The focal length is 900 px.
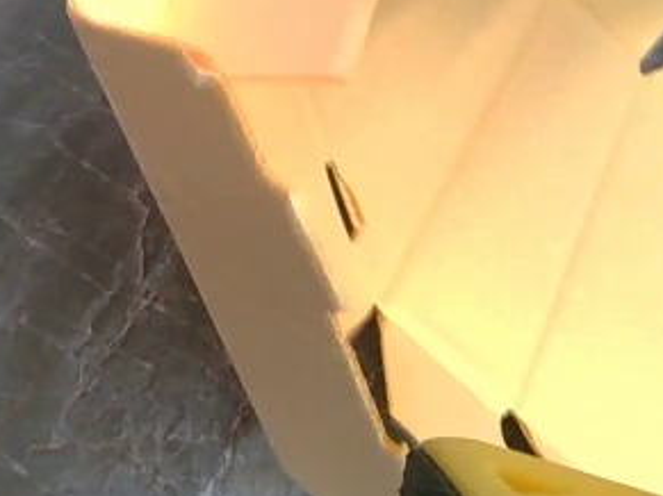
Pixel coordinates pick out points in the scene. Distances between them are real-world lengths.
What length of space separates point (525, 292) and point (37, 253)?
4.76 inches

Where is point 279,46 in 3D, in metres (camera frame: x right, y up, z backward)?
(-0.007, 0.025, -0.112)

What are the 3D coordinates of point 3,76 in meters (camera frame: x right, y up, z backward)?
(-0.069, 0.036, -0.180)

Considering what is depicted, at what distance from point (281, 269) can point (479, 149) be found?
0.435 ft

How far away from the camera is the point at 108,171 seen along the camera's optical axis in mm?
186

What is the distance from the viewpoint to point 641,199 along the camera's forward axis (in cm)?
27.1

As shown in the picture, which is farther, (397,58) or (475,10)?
(475,10)

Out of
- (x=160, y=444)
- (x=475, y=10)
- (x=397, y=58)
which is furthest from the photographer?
(x=475, y=10)

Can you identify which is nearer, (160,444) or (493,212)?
(160,444)

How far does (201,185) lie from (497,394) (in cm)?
11.6

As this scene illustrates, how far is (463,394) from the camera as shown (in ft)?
0.688

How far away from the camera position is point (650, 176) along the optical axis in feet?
0.910

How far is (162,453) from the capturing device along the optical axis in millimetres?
171

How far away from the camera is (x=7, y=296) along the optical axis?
165mm

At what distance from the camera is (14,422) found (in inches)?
6.22

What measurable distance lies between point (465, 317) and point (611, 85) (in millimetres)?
108

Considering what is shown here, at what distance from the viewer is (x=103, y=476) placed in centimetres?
16.4

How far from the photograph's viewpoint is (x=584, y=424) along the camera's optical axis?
227 mm

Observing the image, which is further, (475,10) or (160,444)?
(475,10)

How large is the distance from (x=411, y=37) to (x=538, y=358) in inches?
3.29

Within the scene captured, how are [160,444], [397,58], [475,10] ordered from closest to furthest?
[160,444] → [397,58] → [475,10]

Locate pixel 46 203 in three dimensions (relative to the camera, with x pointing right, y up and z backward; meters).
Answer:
(-0.058, 0.009, -0.176)
